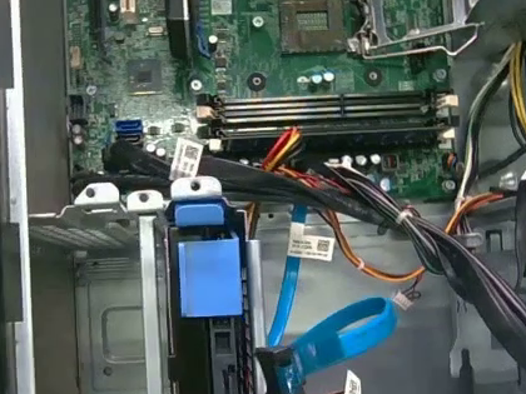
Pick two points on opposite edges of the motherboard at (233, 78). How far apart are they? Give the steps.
Real size ≈ 24.3 cm
Opposite edges: (69, 78), (448, 78)
Size in the image = 448 - 69 = 379 px
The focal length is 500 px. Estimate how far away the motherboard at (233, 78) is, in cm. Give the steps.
Depth = focal length * real size / size in the image = 500 * 24.3 / 379 = 32.1 cm
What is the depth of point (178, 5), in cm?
25.1
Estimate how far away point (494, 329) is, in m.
0.209
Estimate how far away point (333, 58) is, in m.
0.319
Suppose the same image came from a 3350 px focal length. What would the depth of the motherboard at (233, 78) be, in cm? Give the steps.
Depth = focal length * real size / size in the image = 3350 * 24.3 / 379 = 214.8 cm
